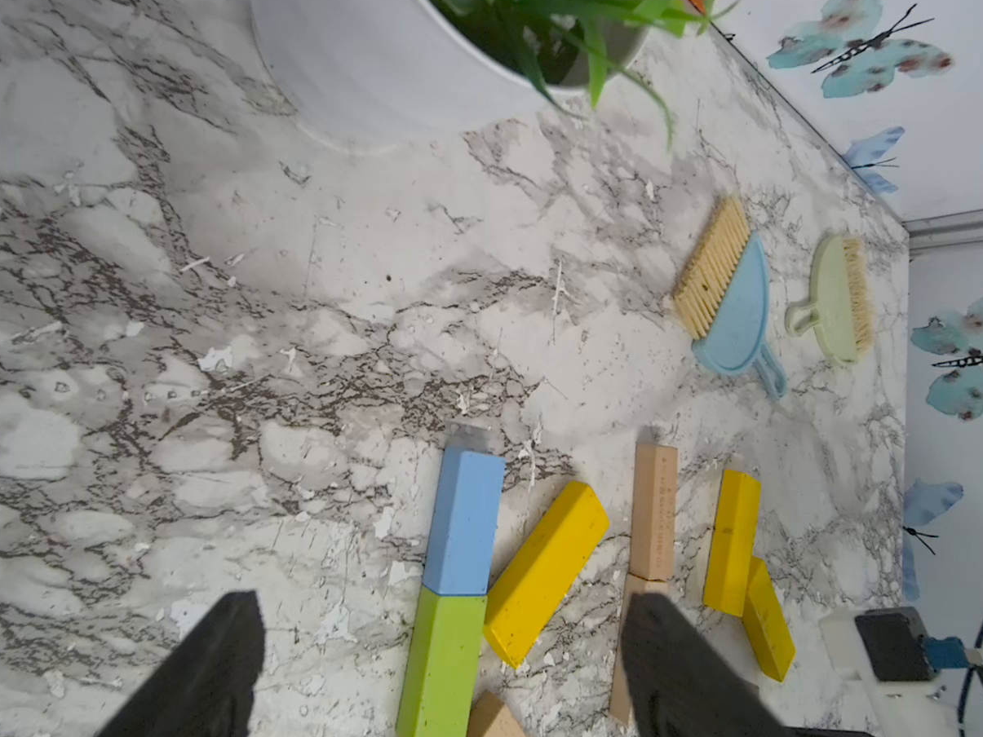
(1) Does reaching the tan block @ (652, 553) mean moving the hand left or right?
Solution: right
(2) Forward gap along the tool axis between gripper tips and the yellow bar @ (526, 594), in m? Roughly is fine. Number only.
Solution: 0.12
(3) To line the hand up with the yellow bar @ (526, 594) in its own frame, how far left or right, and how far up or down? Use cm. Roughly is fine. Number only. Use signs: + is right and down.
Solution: 4, 16
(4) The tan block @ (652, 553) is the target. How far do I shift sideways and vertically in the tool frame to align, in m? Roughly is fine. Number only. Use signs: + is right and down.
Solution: 0.13, 0.19
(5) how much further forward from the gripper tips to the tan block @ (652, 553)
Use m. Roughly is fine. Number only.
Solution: 0.18
